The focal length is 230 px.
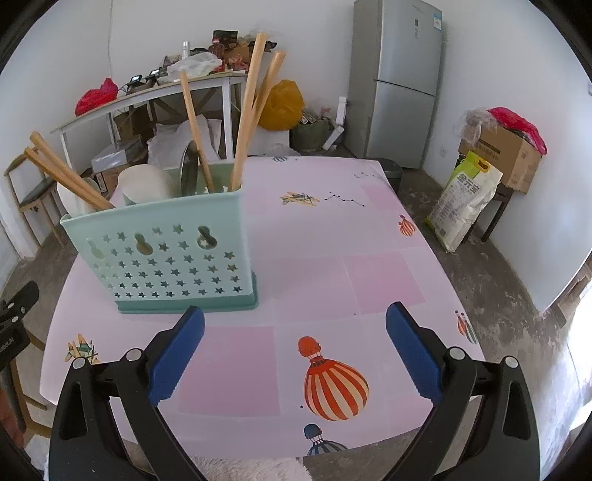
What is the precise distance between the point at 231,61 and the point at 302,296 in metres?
1.77

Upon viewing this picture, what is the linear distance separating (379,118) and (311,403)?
1.82 meters

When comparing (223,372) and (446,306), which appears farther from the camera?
(446,306)

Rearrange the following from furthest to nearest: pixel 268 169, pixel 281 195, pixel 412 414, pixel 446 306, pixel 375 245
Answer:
pixel 268 169 > pixel 281 195 > pixel 375 245 > pixel 446 306 > pixel 412 414

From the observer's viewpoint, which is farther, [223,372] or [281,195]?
[281,195]

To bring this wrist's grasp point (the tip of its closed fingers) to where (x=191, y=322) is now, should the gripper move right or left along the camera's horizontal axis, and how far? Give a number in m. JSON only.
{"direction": "left", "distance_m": 0.047}

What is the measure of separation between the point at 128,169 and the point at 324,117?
6.609 feet

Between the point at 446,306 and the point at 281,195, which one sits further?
the point at 281,195

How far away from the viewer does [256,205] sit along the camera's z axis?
39.6 centimetres

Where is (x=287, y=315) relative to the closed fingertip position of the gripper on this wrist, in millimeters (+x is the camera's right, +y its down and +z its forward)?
(-7, 40, 111)

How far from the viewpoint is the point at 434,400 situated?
0.05 meters

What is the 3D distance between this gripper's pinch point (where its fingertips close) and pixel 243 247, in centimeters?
7.9

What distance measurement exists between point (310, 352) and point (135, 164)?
1468 mm

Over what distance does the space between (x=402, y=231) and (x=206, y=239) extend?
0.31 meters

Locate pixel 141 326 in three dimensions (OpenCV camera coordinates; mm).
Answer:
(-176, 94, 210)

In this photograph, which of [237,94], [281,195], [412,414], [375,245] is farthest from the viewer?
[237,94]

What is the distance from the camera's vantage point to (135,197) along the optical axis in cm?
14.0

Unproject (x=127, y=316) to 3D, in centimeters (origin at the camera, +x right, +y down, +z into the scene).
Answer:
(-20.2, 8.7, 21.5)

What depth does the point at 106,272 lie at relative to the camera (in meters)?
0.17

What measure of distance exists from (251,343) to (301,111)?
1.82 meters

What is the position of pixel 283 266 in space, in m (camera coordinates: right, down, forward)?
(-0.013, 0.027, 0.293)

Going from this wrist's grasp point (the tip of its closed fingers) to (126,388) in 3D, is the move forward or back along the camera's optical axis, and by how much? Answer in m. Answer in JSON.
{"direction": "back", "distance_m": 0.084}

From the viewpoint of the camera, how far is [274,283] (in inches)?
10.69

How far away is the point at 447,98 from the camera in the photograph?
1.24 metres

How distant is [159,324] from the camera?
21.6 centimetres

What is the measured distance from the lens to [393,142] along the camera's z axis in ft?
5.27

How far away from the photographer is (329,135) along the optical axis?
1883 mm
